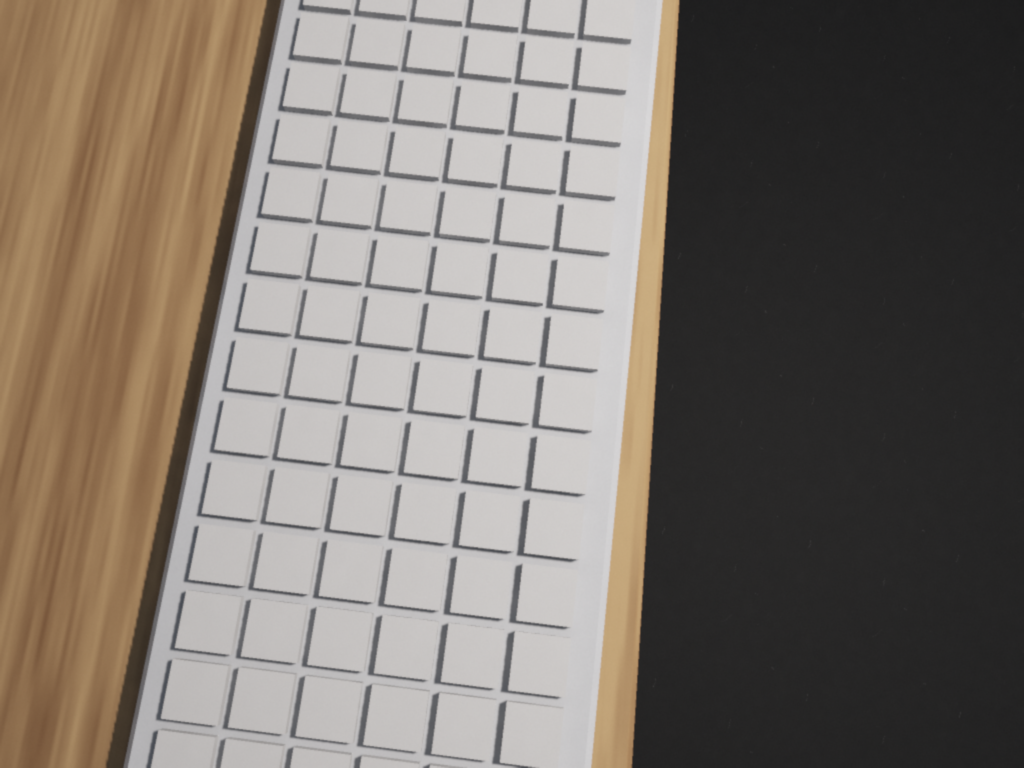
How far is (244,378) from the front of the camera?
0.260m

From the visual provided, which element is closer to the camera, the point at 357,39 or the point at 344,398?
the point at 344,398

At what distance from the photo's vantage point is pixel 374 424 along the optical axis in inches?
10.11

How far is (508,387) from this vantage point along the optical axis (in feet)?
0.851

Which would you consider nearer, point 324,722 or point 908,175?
point 324,722

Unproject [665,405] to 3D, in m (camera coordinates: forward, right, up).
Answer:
(1.116, 0.200, -0.028)

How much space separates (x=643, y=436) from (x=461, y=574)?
0.239 ft

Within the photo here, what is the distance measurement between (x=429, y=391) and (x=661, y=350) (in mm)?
902

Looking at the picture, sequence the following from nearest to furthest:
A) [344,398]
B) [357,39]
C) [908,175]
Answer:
[344,398], [357,39], [908,175]

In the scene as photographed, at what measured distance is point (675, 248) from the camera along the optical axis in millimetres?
1164

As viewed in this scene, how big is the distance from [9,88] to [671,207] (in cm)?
97.1

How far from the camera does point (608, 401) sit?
0.261 metres

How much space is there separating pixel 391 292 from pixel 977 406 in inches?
41.88

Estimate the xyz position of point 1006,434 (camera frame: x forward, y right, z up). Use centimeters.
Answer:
(110.7, 63.8, -6.5)

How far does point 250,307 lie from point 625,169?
12.7cm

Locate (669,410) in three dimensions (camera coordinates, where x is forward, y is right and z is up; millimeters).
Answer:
(1114, 205, -34)

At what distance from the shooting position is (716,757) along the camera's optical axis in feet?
3.350

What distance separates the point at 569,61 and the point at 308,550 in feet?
0.581

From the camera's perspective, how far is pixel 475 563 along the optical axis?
24.8 centimetres

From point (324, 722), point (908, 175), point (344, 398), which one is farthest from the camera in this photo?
point (908, 175)

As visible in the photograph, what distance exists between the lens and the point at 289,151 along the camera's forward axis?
277 mm

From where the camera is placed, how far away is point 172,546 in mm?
252

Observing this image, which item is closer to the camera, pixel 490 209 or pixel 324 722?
pixel 324 722
